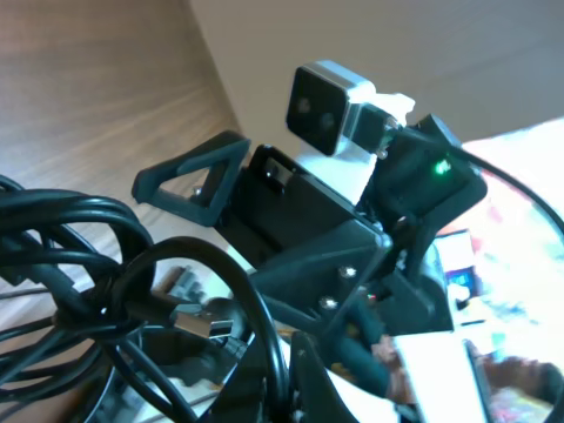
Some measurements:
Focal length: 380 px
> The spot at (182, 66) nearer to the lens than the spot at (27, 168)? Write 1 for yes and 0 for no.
0
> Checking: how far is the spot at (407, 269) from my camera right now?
It's roughly 10.9 inches from the lens.
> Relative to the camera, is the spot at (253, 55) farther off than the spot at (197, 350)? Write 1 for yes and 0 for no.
1
